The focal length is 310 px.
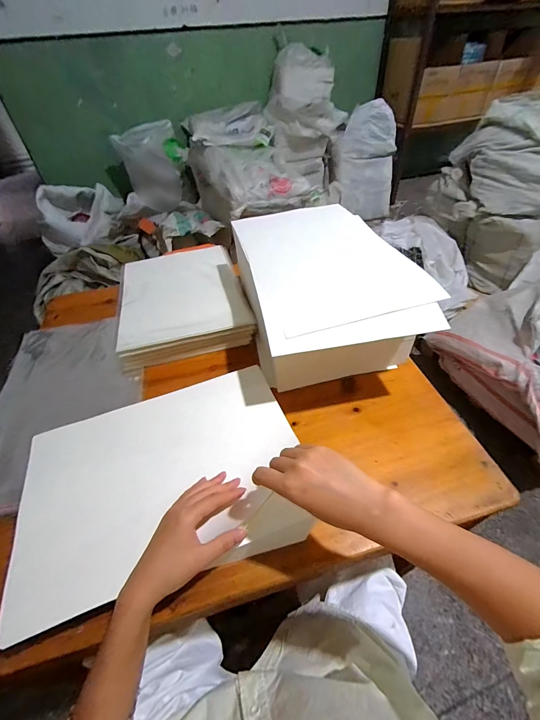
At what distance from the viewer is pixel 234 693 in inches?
15.94

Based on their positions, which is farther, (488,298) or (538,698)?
(488,298)

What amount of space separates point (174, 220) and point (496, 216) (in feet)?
5.299

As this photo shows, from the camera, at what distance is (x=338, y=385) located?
596 millimetres

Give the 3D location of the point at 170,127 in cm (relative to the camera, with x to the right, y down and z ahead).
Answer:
(-66.7, -156.3, 210.7)

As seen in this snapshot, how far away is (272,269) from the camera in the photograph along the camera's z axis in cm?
56.7

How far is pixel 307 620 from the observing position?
0.527 meters

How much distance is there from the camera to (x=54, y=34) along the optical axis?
167.6 cm

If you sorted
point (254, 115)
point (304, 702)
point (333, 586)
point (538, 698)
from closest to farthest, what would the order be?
point (538, 698) < point (304, 702) < point (333, 586) < point (254, 115)

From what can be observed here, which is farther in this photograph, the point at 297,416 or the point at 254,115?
the point at 254,115

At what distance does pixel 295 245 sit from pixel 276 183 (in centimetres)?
120.7

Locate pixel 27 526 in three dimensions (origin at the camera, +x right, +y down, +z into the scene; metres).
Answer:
(-0.310, 0.212, 0.399)

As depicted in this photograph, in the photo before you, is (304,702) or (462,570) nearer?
(462,570)

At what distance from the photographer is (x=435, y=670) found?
870mm

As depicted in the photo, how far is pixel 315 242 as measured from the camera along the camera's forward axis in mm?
650

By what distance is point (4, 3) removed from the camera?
1.612m

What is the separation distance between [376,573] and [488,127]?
6.622ft

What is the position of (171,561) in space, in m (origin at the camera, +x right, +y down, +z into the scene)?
(-0.103, 0.210, 0.326)

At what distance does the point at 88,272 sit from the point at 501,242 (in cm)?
217.9

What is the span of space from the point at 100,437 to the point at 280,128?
7.104ft

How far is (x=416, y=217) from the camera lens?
1805 millimetres

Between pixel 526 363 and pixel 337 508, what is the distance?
1.148 metres

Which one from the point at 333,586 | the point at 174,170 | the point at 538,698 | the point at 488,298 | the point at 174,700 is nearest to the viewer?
the point at 538,698
